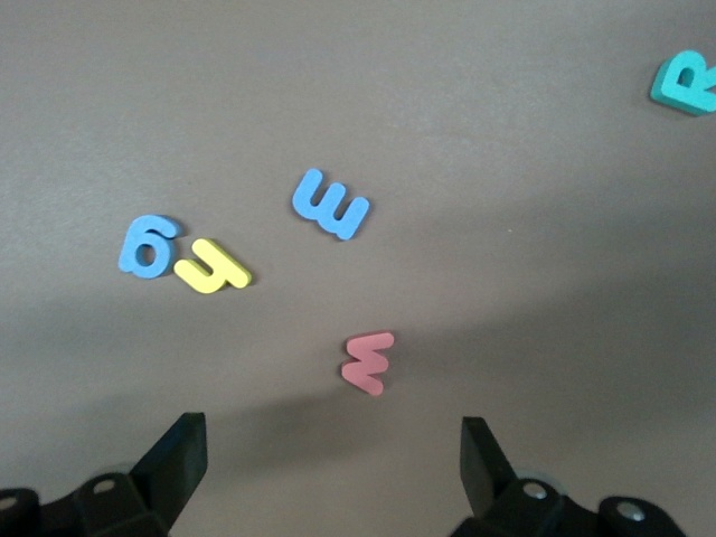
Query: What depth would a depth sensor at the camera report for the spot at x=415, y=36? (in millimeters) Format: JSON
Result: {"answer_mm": 219}
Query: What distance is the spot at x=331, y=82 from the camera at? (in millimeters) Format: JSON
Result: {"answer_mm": 219}
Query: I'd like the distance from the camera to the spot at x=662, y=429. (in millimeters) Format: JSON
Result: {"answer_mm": 259}
